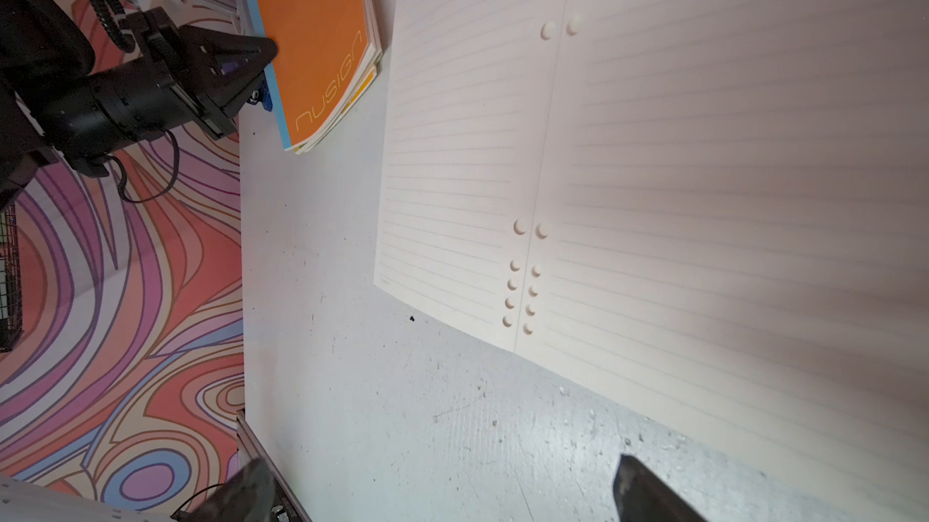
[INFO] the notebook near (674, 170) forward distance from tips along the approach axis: 8 centimeters
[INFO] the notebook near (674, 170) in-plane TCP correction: 9 centimeters to the right, 6 centimeters up
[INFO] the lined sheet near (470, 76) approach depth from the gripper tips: 18 centimeters
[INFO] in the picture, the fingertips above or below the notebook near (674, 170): below
